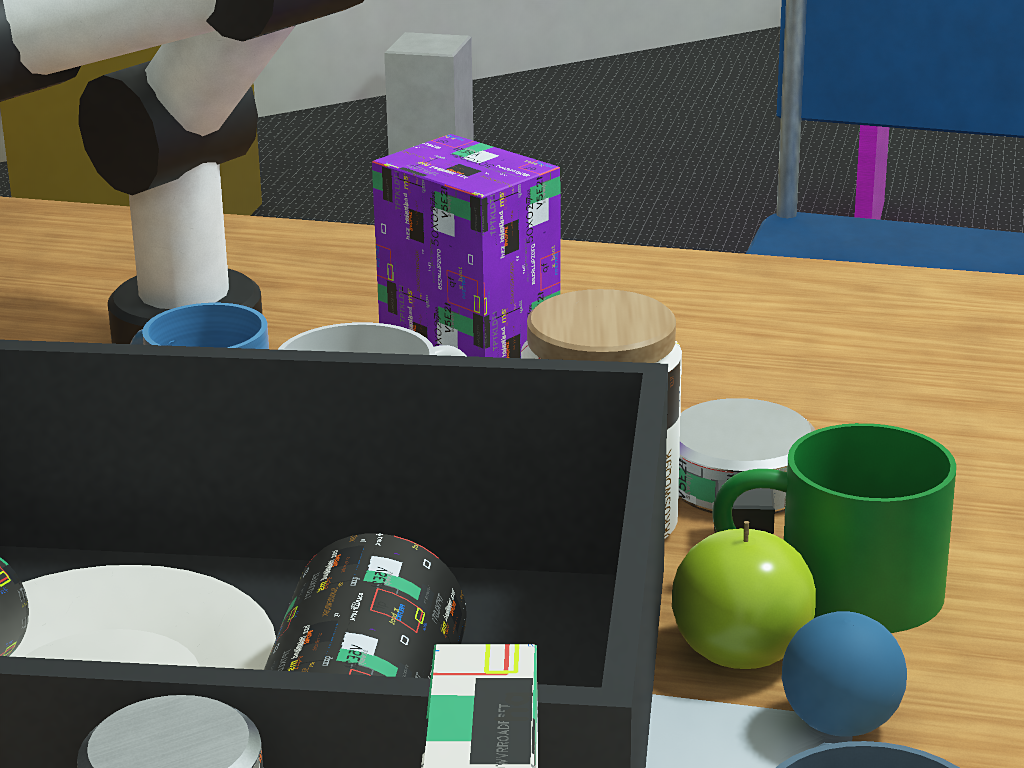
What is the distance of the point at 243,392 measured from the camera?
1058 millimetres

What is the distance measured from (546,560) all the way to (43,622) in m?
0.257

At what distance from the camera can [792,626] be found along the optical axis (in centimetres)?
97.8

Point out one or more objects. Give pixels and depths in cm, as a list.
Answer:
- ball (844,674): 92.2 cm

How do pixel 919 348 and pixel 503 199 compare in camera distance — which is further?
pixel 919 348

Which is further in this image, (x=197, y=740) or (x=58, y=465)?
(x=58, y=465)

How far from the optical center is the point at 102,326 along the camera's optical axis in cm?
138.3

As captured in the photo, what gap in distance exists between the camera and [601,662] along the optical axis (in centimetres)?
100.7

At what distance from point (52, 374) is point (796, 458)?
38.3 centimetres

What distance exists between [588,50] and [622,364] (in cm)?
416.1

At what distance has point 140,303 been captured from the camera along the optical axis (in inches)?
52.32

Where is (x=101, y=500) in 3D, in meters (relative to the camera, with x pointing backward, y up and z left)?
(-1.096, -0.062, 0.217)

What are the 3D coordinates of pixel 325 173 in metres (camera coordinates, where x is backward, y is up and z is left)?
(-4.414, 0.448, 0.397)

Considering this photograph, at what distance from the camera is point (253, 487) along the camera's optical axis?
1082 millimetres

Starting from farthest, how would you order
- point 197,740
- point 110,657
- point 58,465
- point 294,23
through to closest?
point 294,23
point 58,465
point 110,657
point 197,740

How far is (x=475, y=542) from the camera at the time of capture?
1081 mm

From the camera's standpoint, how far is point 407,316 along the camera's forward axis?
120.7cm

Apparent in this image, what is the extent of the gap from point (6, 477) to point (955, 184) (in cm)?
344.9
